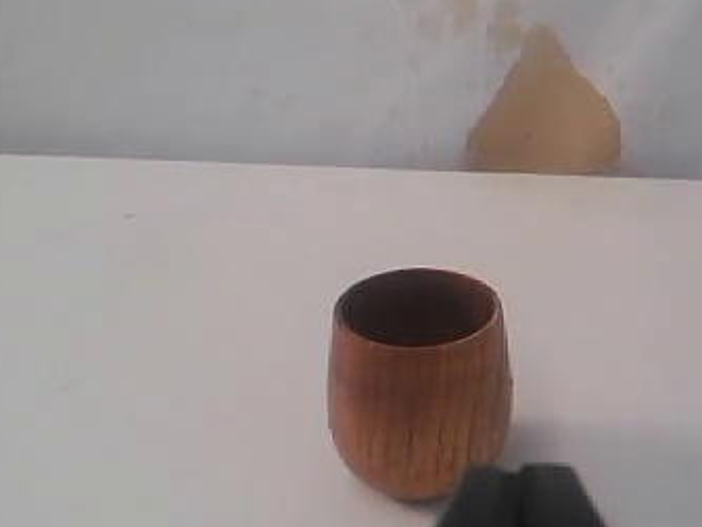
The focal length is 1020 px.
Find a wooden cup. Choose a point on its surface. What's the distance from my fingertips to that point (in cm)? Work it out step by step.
Where the fingertips would meet: at (514, 523), depth ≈ 12.0 cm
Wooden cup: at (423, 385), depth ≈ 37.6 cm
Forward = object depth − fingertip depth = 37.6 − 12.0 = 25.6 cm
Right of the fingertips ≈ -3.0 cm
Down from the fingertips ≈ 1.8 cm
Total distance = √(forward² + right² + down²) = √(25.6² + (-3.0)² + 1.8²) = 25.8 cm
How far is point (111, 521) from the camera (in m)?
0.39
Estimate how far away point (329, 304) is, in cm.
54.5
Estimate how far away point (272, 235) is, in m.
0.62
